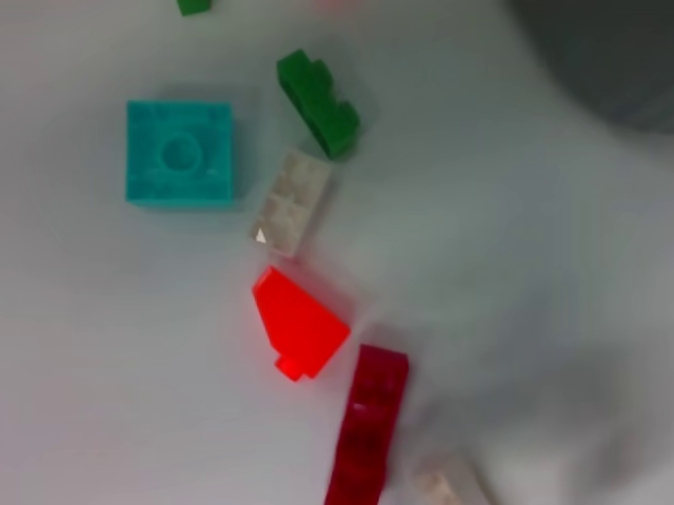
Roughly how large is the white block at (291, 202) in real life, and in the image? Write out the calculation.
Actual size ≈ 3.2 cm
Edge pixels: (270, 248), (312, 157)
Apparent size = √((312 - 270)² + (248 - 157)²) = 100 px
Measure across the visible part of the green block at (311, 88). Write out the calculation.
Actual size ≈ 3.4 cm
Edge pixels: (290, 55), (350, 148)
Apparent size = √((350 - 290)² + (148 - 55)²) = 111 px
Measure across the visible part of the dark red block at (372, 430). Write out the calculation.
Actual size ≈ 1.5 cm
Edge pixels: (342, 424), (392, 434)
Apparent size = √((392 - 342)² + (434 - 424)²) = 51 px
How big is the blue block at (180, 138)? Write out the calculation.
Actual size ≈ 3.3 cm
Edge pixels: (180, 101), (180, 206)
Apparent size = 206 - 101 = 105 px
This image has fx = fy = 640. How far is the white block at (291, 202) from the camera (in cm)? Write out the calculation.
Depth = focal length × actual size / apparent size = 640 × 3.2 / 100 = 20.5 cm
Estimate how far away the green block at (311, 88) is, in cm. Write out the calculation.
Depth = focal length × actual size / apparent size = 640 × 3.4 / 111 = 19.6 cm
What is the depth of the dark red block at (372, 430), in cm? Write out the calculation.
Depth = focal length × actual size / apparent size = 640 × 1.5 / 51 = 18.8 cm
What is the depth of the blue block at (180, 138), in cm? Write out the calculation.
Depth = focal length × actual size / apparent size = 640 × 3.3 / 105 = 20.1 cm
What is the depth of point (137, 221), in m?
0.205
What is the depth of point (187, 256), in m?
0.204
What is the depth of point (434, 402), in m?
0.201
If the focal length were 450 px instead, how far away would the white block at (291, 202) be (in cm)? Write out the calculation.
Depth = focal length × actual size / apparent size = 450 × 3.2 / 100 = 14.4 cm
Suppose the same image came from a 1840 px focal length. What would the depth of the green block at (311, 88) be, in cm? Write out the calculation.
Depth = focal length × actual size / apparent size = 1840 × 3.4 / 111 = 56.4 cm
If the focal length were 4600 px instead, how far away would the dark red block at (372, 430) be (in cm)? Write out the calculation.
Depth = focal length × actual size / apparent size = 4600 × 1.5 / 51 = 135.3 cm
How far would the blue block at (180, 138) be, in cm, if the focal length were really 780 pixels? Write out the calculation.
Depth = focal length × actual size / apparent size = 780 × 3.3 / 105 = 24.5 cm
